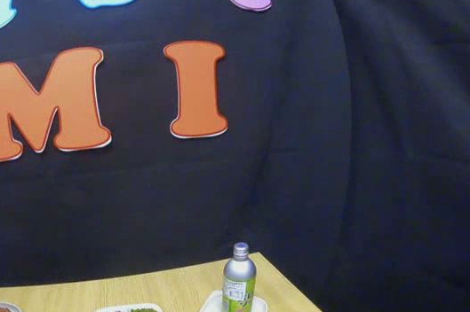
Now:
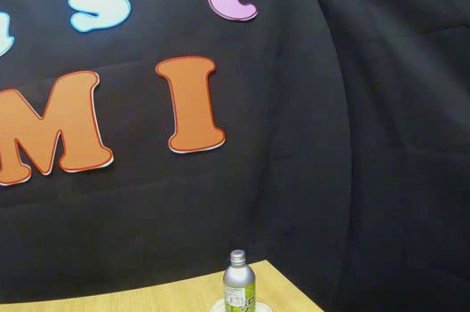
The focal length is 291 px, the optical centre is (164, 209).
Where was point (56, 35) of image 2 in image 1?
[62, 9]
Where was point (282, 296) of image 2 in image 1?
[276, 290]
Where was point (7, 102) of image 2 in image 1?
[3, 75]
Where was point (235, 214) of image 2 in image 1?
[231, 204]
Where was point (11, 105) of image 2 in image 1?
[7, 79]
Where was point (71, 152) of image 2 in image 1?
[67, 130]
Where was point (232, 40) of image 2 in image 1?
[244, 29]
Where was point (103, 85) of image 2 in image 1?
[107, 63]
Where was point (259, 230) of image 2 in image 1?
[254, 221]
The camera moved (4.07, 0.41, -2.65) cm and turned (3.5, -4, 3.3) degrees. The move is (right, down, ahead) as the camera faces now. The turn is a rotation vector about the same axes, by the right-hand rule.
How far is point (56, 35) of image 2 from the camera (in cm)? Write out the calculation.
Same point in image 1: (62, 9)
Lens distortion: too large to triangulate
Estimated depth ≈ 61.8 cm
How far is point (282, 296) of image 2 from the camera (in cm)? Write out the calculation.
Same point in image 1: (276, 290)
Lens distortion: too large to triangulate
Estimated depth ≈ 58.3 cm
